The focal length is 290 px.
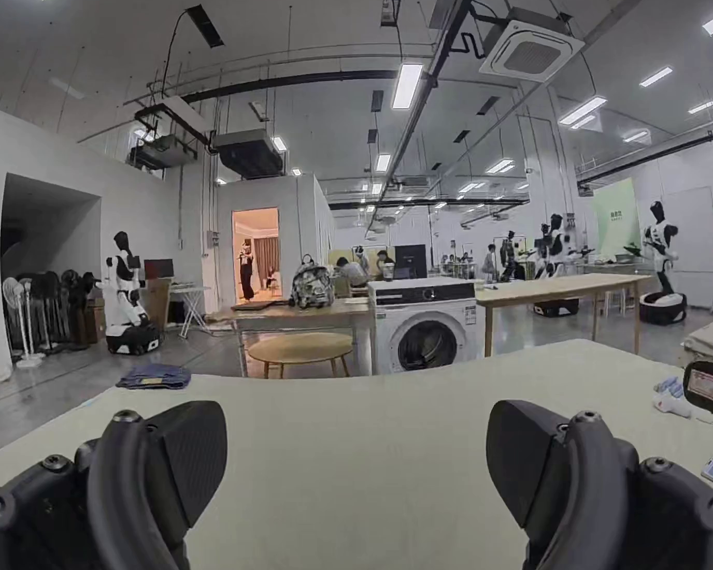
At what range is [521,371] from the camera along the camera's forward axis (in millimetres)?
933

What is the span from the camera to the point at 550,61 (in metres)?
2.331

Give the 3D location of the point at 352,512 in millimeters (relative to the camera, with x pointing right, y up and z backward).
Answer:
(-5, -398, -419)

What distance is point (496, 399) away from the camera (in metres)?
0.776

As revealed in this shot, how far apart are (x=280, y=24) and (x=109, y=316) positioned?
18.857ft

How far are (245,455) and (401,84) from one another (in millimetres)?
4320

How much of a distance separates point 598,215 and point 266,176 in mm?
7178

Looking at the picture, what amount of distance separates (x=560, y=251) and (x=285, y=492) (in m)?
4.714

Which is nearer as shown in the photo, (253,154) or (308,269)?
(308,269)

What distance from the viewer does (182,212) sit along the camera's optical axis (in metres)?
5.582

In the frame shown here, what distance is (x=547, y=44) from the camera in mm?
2043

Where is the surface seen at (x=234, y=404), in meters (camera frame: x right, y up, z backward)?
(-0.383, -0.383, -0.841)

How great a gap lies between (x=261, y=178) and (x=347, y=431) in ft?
22.136

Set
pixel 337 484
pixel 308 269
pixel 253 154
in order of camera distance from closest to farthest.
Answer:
1. pixel 337 484
2. pixel 308 269
3. pixel 253 154

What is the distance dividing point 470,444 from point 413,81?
4203mm

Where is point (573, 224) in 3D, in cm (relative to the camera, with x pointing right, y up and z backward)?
(502.4, 130.9, -555.2)

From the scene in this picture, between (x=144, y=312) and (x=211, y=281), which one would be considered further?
(x=211, y=281)

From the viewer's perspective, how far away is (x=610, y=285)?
1.602m

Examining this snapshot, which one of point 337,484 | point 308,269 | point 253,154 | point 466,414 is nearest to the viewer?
point 337,484

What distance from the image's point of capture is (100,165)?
340.4 centimetres

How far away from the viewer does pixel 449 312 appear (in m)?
1.599

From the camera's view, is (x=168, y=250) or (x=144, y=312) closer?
(x=144, y=312)

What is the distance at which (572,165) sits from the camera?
550.6 cm
